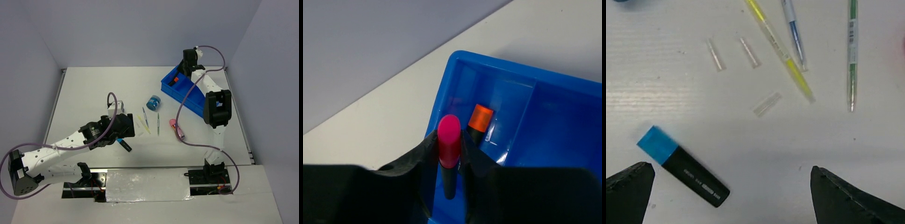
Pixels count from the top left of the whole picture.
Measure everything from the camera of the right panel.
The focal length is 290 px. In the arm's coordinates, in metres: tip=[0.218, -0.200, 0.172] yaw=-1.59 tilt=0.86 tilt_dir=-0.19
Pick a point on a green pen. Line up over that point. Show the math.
Green pen: pixel (853, 42)
Where the gripper would land: (706, 149)
Error right in the image ~ 0.161 m
Error up in the image ~ 0.118 m
Image right, in the arm's axes = (cos(yaw), sin(yaw)) = (cos(-1.59), sin(-1.59)) = (-0.019, -1.000)
Image up, in the arm's axes = (-sin(yaw), cos(yaw)) = (1.000, -0.019)
Move = error right * image right + error up * image up = 0.161 * (-0.019, -1.000) + 0.118 * (1.000, -0.019) = (0.115, -0.163) m
Goal = tip + move = (0.218, -0.200) + (0.115, -0.163) = (0.333, -0.363) m
Length of the move = sqrt(0.115**2 + (-0.163)**2) = 0.199 m
Already lined up (within 0.02 m)? 0.199 >= 0.02, so no
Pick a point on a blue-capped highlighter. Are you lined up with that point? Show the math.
Blue-capped highlighter: pixel (683, 175)
Where the gripper would land: (706, 149)
Error right in the image ~ -0.023 m
Error up in the image ~ -0.025 m
Image right, in the arm's axes = (cos(yaw), sin(yaw)) = (cos(-1.59), sin(-1.59)) = (-0.019, -1.000)
Image up, in the arm's axes = (-sin(yaw), cos(yaw)) = (1.000, -0.019)
Move = error right * image right + error up * image up = -0.023 * (-0.019, -1.000) + (-0.025) * (1.000, -0.019) = (-0.025, 0.023) m
Goal = tip + move = (0.218, -0.200) + (-0.025, 0.023) = (0.193, -0.177) m
Length of the move = sqrt((-0.025)**2 + 0.023**2) = 0.034 m
Lined up (within 0.02 m)? 0.034 >= 0.02, so no
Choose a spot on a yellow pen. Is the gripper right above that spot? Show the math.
Yellow pen: pixel (775, 40)
Where the gripper would land: (706, 149)
Error right in the image ~ 0.072 m
Error up in the image ~ 0.114 m
Image right, in the arm's axes = (cos(yaw), sin(yaw)) = (cos(-1.59), sin(-1.59)) = (-0.019, -1.000)
Image up, in the arm's axes = (-sin(yaw), cos(yaw)) = (1.000, -0.019)
Move = error right * image right + error up * image up = 0.072 * (-0.019, -1.000) + 0.114 * (1.000, -0.019) = (0.113, -0.074) m
Goal = tip + move = (0.218, -0.200) + (0.113, -0.074) = (0.331, -0.274) m
Length of the move = sqrt(0.113**2 + (-0.074)**2) = 0.135 m
Lined up (within 0.02 m)? 0.135 >= 0.02, so no
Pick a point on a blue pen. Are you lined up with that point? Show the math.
Blue pen: pixel (788, 13)
Where the gripper would land: (706, 149)
Error right in the image ~ 0.084 m
Error up in the image ~ 0.143 m
Image right, in the arm's axes = (cos(yaw), sin(yaw)) = (cos(-1.59), sin(-1.59)) = (-0.019, -1.000)
Image up, in the arm's axes = (-sin(yaw), cos(yaw)) = (1.000, -0.019)
Move = error right * image right + error up * image up = 0.084 * (-0.019, -1.000) + 0.143 * (1.000, -0.019) = (0.141, -0.087) m
Goal = tip + move = (0.218, -0.200) + (0.141, -0.087) = (0.359, -0.287) m
Length of the move = sqrt(0.141**2 + (-0.087)**2) = 0.166 m
Lined up (within 0.02 m)? 0.166 >= 0.02, so no
